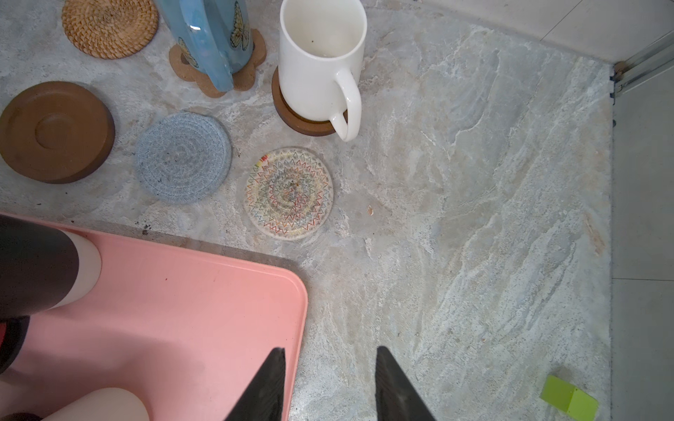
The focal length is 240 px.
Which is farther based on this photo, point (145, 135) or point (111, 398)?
point (145, 135)

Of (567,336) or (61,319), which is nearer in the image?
(61,319)

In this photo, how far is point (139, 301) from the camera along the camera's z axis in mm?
254

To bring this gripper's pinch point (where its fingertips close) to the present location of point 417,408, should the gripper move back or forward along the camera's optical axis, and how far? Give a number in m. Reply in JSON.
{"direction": "back", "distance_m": 0.031}

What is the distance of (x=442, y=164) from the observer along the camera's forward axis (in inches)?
12.51

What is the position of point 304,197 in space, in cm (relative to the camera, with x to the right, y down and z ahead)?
(-2.5, -3.2, 28.5)

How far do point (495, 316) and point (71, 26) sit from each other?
2.017 feet

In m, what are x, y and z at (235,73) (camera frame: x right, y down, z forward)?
(-0.113, -0.180, 0.298)

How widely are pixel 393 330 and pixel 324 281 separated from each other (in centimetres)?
9.8

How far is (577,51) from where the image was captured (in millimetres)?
390

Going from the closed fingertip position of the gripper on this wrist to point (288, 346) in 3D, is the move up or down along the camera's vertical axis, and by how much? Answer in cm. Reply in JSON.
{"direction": "down", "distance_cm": 7.4}

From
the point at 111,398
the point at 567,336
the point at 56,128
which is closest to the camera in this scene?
the point at 111,398

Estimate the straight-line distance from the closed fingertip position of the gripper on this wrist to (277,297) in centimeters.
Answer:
18.4

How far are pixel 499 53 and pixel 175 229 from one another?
1.643 feet

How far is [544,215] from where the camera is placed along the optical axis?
323 millimetres

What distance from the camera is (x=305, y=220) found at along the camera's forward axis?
0.281 metres

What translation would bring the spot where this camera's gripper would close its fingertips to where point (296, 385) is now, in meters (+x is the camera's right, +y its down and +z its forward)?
(-0.030, 0.113, 0.166)

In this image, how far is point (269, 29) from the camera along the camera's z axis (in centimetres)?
32.0

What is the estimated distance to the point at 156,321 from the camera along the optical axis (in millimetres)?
254

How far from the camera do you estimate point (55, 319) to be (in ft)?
0.802

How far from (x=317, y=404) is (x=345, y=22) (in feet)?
1.245

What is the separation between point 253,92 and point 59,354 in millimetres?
340

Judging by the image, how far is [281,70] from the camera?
0.257 meters

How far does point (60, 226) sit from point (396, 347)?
38.4 cm

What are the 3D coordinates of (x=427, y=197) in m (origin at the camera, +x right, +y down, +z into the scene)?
(0.134, -0.035, 0.309)

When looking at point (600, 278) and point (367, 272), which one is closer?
point (367, 272)

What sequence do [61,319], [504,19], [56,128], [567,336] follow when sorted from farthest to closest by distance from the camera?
1. [504,19]
2. [567,336]
3. [56,128]
4. [61,319]
